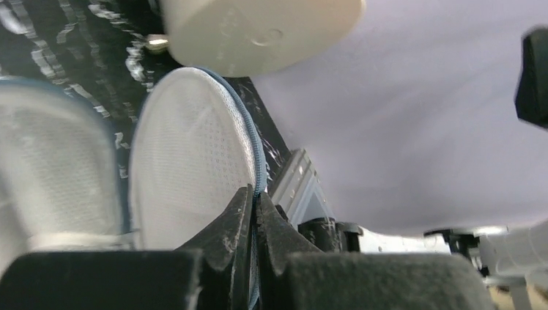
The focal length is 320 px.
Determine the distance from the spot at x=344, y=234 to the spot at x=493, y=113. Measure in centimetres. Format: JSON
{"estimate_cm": 36.1}
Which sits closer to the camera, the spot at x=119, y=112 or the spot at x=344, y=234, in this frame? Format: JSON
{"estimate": "spot at x=119, y=112"}
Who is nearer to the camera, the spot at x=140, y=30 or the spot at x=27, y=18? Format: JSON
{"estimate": "spot at x=27, y=18"}
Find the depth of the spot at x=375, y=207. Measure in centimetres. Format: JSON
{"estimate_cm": 71.7}
